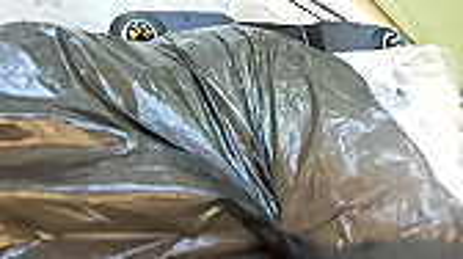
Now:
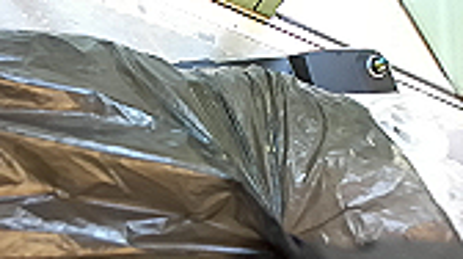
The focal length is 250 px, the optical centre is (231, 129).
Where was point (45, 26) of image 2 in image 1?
[13, 14]
